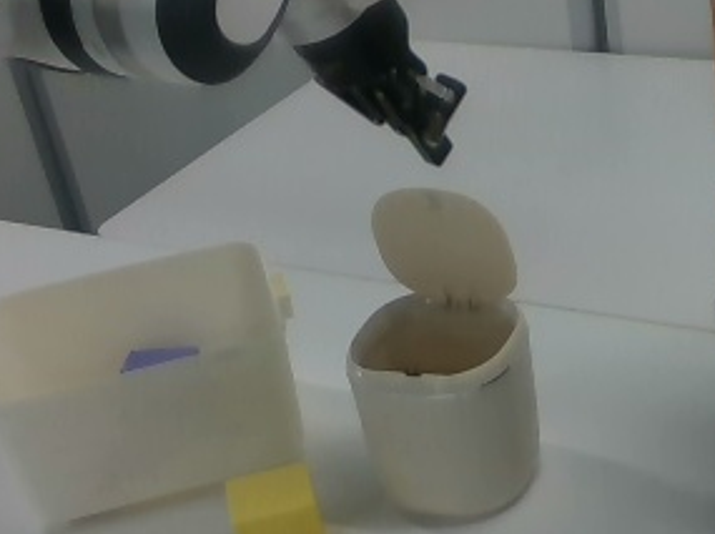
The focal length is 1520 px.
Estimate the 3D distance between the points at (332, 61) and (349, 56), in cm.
1.3
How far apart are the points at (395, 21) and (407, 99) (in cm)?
6.3
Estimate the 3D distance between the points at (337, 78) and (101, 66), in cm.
17.4
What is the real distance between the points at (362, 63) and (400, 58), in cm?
2.9
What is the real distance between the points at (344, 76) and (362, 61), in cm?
1.8
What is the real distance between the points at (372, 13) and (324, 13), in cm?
4.1
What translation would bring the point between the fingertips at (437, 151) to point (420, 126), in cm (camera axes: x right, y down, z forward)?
-0.9, -1.0, -5.1
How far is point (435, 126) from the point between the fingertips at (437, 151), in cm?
7.6
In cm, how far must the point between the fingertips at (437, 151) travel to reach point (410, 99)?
9.5
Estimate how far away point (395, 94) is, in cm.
104.8
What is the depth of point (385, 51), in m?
1.001
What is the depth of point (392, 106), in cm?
105.5
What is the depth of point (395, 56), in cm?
100.9
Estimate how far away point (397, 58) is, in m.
1.011
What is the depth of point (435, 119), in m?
1.049
